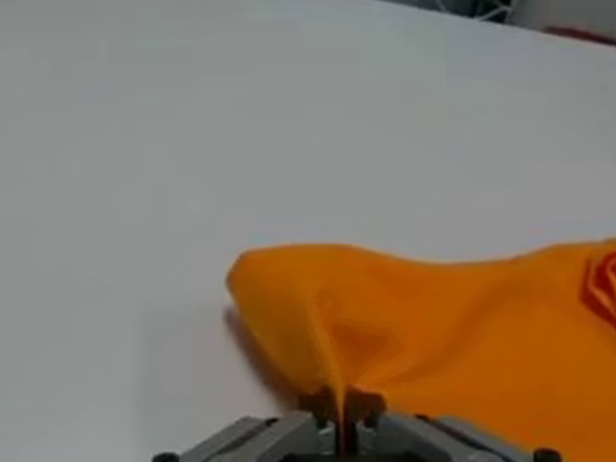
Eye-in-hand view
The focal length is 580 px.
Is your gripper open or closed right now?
Your gripper looks closed, with its fingertips together pinching the fabric.

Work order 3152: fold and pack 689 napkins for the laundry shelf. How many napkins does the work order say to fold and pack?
689 napkins

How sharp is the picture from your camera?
The picture is rather soft and blurry, with little fine detail.

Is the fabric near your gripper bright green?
No, it's orange.

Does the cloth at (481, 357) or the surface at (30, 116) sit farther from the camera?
the surface at (30, 116)

